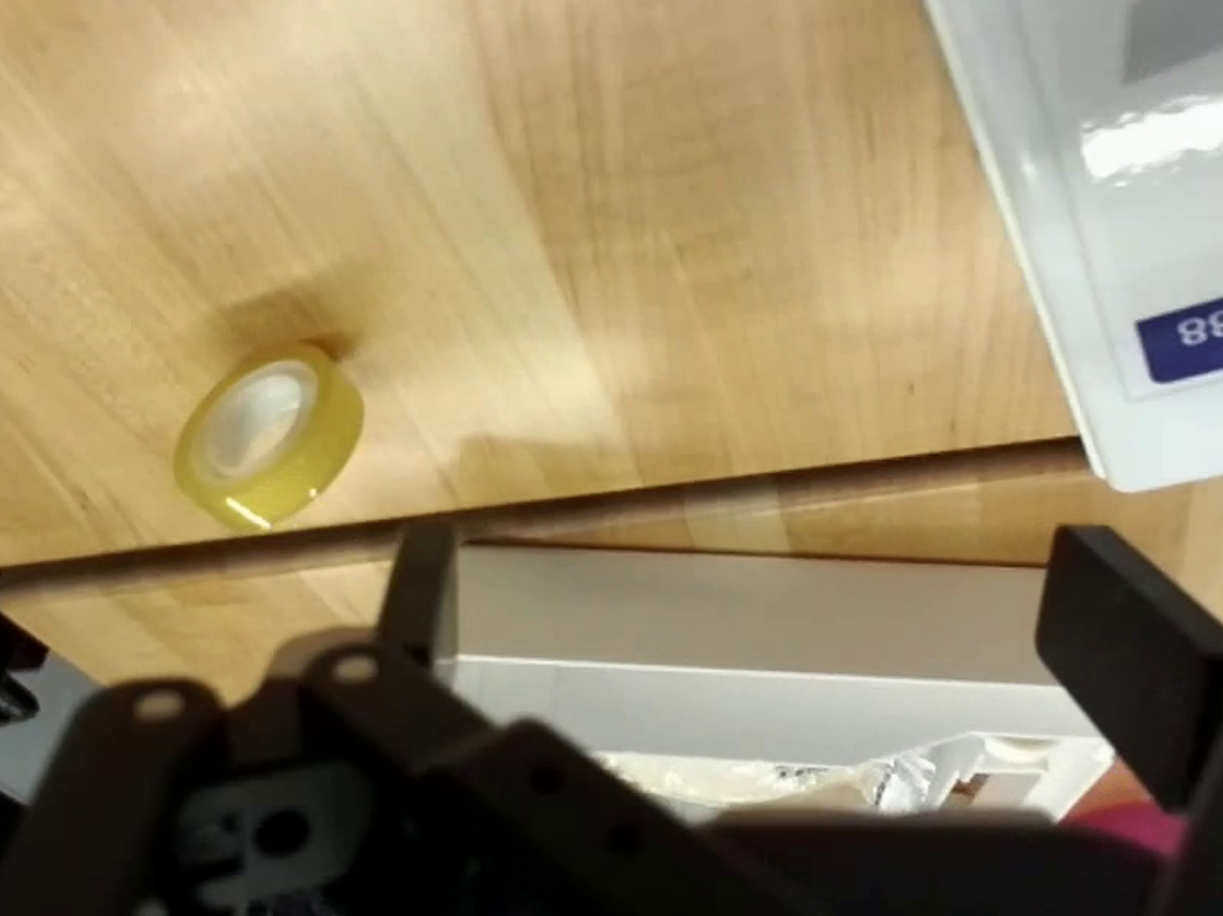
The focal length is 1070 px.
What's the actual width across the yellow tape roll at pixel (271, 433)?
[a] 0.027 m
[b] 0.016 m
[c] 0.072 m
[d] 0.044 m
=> d
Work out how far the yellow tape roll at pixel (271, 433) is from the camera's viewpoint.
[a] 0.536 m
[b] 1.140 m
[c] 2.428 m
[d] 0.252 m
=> d
